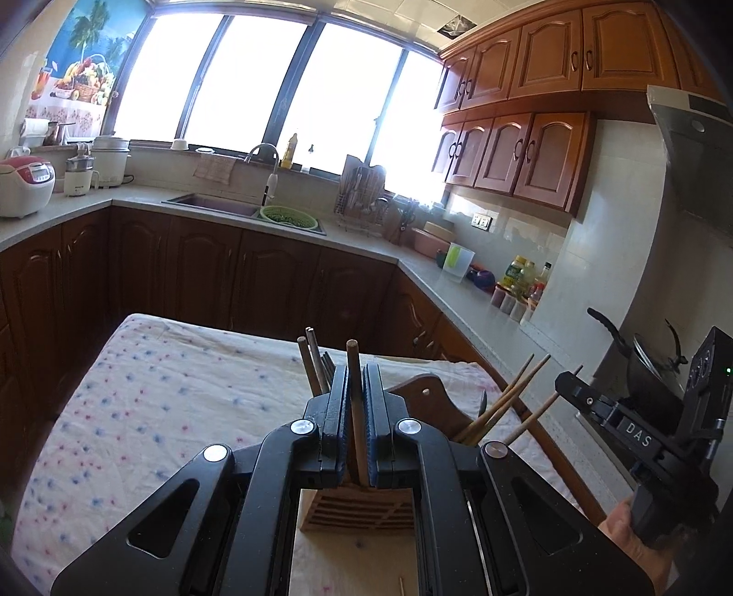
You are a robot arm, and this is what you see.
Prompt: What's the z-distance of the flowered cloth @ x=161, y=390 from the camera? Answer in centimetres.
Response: 30.9 centimetres

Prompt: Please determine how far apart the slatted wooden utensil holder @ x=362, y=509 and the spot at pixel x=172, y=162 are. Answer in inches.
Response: 75.8 inches

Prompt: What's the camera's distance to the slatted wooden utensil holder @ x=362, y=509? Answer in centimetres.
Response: 19.2 centimetres

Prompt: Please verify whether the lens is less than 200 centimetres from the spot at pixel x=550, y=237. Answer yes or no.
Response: Yes

